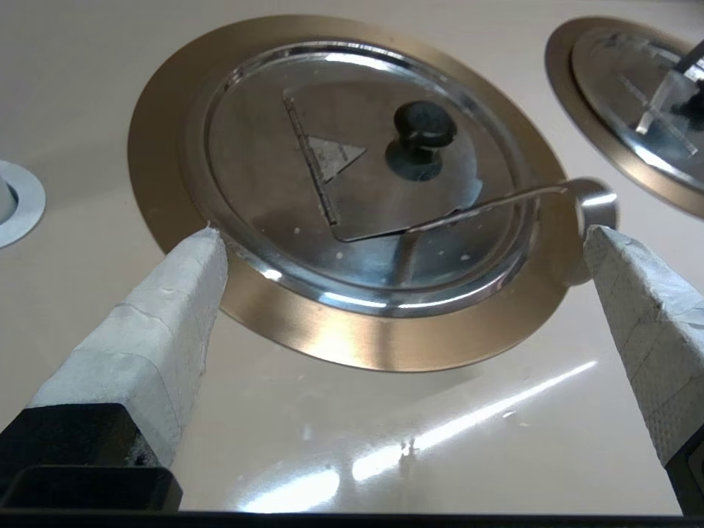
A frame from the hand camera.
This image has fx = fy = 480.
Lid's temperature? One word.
Unknown
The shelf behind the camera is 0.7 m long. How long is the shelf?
0.7 m long
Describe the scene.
A gripper with two pale, wrapped fingers reaches over a glossy, light-coloured counter. Between them is a round, shiny lid with a black knob, set in a wide gold-toned rim, and a similar lid is partly visible at the upper right. Bright light reflects off the counter in front.
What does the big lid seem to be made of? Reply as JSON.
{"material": "metal"}
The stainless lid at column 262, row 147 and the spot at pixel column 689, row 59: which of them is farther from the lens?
spot at pixel column 689, row 59
